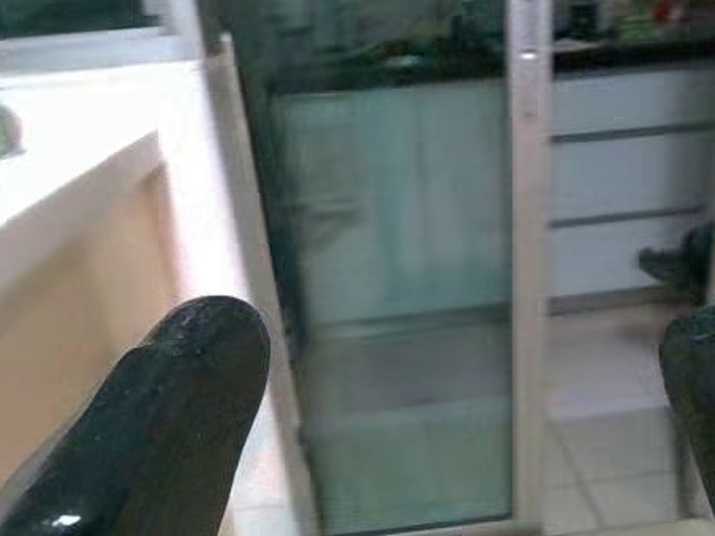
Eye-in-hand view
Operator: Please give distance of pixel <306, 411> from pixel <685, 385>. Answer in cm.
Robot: 98.1 cm.
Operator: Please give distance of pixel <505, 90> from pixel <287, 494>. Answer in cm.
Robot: 59.7 cm.
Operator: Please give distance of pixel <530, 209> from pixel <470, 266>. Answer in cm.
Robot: 12.7 cm.
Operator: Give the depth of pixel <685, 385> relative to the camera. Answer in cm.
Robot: 9.1 cm.
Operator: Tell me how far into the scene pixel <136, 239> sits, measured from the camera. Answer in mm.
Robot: 635 mm.
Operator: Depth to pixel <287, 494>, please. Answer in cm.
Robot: 85.5 cm.
